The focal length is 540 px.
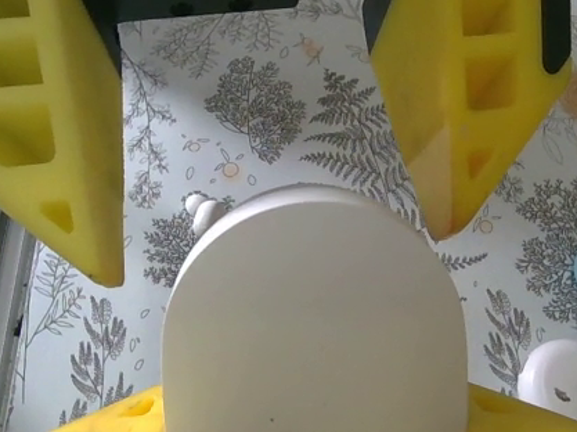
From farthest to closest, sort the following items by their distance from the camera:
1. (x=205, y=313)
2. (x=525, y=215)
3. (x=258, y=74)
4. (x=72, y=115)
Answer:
(x=258, y=74)
(x=525, y=215)
(x=72, y=115)
(x=205, y=313)

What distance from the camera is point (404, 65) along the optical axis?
0.372 ft

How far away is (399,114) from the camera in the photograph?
0.12 metres

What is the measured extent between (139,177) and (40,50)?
8.65 inches

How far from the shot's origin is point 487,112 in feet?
0.32

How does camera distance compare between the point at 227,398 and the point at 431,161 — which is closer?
the point at 227,398

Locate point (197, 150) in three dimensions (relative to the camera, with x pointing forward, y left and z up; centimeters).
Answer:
(31.0, 5.2, 3.8)

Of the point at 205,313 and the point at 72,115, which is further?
the point at 72,115

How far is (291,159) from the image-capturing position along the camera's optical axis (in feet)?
1.01

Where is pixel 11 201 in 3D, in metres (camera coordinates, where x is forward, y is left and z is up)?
(0.091, 0.046, 0.002)

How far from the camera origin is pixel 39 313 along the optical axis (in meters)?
0.27

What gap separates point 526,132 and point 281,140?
0.22 metres

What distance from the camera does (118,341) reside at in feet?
0.88

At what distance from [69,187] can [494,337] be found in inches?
9.23

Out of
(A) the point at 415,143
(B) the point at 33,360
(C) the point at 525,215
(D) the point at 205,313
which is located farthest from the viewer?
(C) the point at 525,215

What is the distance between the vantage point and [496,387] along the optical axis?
10.17 inches

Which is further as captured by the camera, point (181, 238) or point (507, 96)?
point (181, 238)

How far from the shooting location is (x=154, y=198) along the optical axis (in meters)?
0.30

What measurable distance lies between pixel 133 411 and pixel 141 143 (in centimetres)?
24.9

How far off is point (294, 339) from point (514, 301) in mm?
240

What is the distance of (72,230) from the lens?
0.09 meters

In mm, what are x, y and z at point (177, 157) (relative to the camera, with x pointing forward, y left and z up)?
(309, 63, 33)

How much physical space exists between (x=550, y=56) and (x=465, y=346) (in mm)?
60
